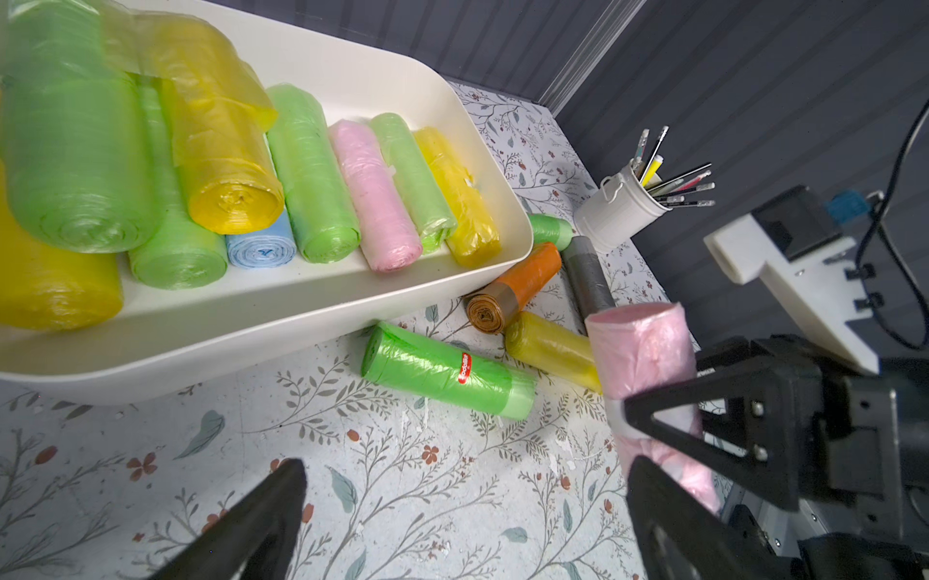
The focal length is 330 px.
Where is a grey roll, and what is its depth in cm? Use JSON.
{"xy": [586, 277], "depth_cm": 43.4}
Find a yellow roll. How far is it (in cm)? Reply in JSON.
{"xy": [548, 347], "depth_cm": 32.3}
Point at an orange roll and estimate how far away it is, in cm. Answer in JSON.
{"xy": [518, 287], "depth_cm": 33.5}
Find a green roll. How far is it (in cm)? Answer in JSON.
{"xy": [448, 372], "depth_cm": 25.4}
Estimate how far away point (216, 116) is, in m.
0.193
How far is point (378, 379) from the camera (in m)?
0.238
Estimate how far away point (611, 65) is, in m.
0.656
